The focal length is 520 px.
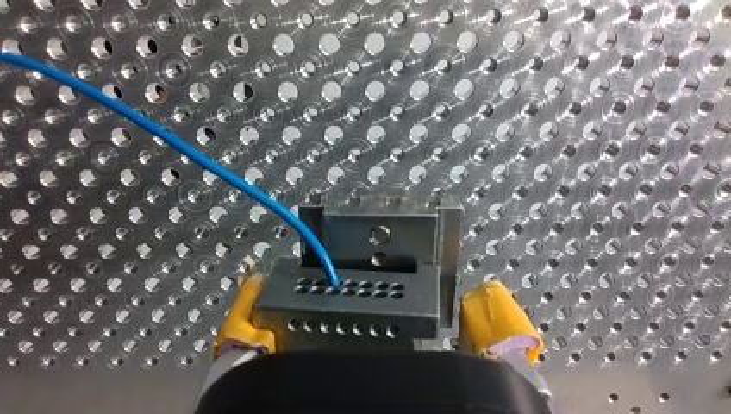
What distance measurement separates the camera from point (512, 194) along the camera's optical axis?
257 millimetres

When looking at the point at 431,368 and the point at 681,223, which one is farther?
the point at 681,223

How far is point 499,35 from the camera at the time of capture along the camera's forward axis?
22.7cm

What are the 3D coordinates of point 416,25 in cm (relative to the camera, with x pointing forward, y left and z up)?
(22.6, -2.1, 8.5)

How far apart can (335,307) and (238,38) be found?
15.9cm

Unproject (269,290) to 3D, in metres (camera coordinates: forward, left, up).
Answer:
(0.123, 0.023, -0.016)

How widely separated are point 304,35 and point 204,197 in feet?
0.305

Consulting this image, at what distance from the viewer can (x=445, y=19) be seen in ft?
0.737

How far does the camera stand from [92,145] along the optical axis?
0.814 feet

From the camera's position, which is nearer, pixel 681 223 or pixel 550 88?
pixel 550 88

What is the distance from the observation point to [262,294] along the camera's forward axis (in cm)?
12.2

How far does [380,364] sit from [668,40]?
0.718 feet

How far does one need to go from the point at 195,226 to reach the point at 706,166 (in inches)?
9.93

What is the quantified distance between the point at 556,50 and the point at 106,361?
0.946 feet

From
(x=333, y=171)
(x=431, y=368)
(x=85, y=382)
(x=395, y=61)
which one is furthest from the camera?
(x=85, y=382)

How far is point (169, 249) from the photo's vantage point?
10.63 inches

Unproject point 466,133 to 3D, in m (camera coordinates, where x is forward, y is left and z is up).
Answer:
(0.244, -0.047, 0.041)

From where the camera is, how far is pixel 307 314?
116mm

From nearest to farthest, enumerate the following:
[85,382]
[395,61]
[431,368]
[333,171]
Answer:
[431,368] → [395,61] → [333,171] → [85,382]

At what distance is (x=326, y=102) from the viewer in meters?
0.239

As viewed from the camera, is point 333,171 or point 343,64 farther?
point 333,171

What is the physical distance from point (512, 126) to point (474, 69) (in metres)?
0.032

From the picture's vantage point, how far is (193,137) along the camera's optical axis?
246mm
